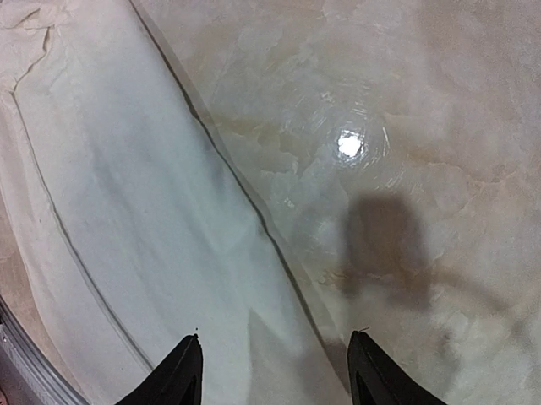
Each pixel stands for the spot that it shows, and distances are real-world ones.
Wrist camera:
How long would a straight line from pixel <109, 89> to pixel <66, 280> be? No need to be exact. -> 17 centimeters
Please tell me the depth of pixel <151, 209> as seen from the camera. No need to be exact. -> 17 centimeters
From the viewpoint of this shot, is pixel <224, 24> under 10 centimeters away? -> no
